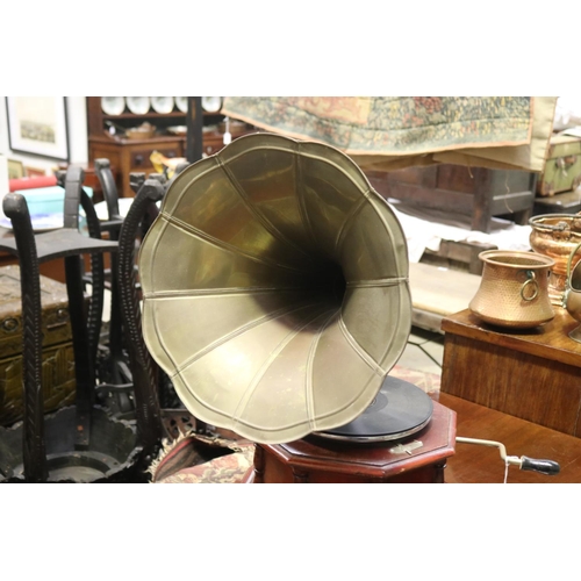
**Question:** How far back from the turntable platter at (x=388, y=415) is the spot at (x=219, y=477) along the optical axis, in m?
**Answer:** Around 0.45 meters

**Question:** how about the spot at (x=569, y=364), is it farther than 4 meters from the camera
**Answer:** No

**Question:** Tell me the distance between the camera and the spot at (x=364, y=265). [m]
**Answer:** Around 1.72 meters

